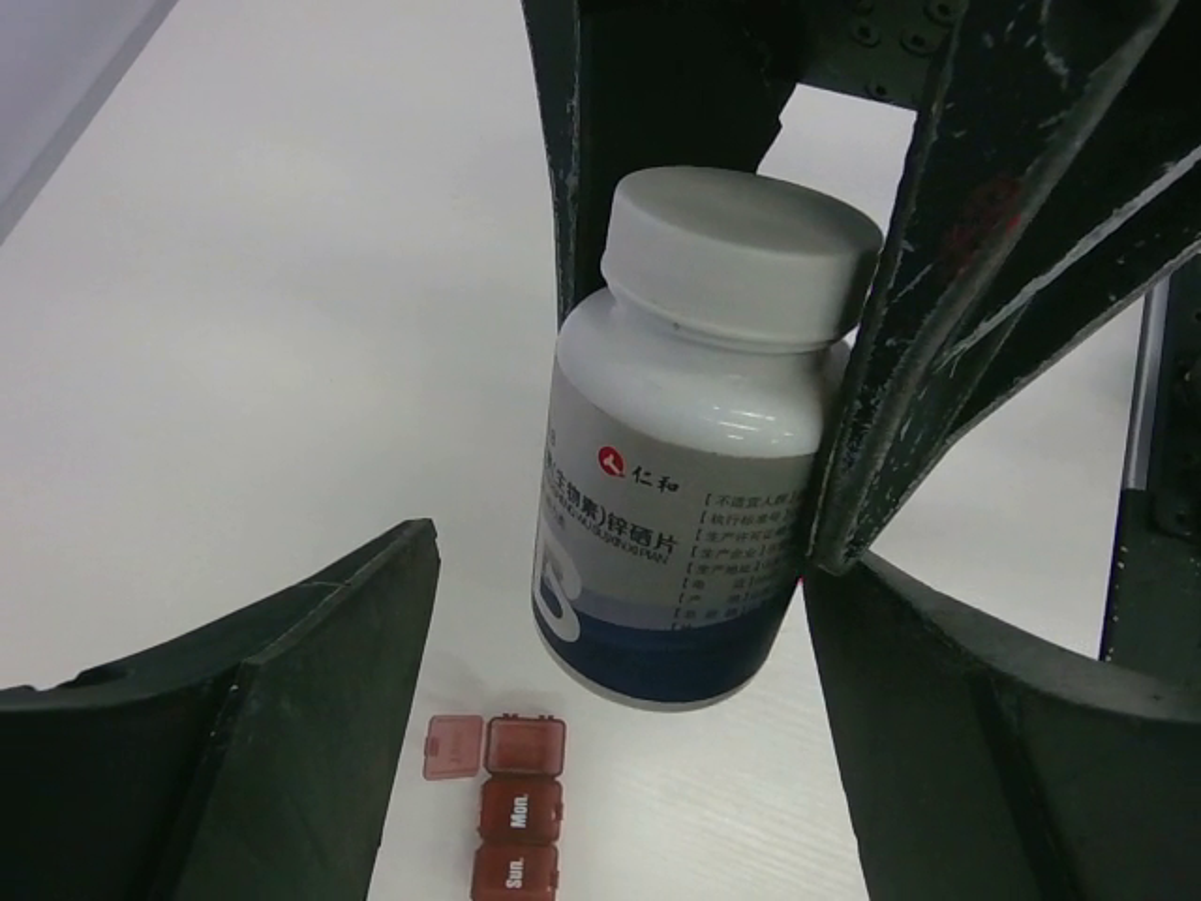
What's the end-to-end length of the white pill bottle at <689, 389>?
8.9 cm.
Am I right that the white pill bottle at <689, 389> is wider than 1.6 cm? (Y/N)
Y.
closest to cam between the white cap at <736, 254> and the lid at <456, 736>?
The white cap.
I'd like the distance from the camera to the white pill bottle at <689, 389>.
9.8 cm.
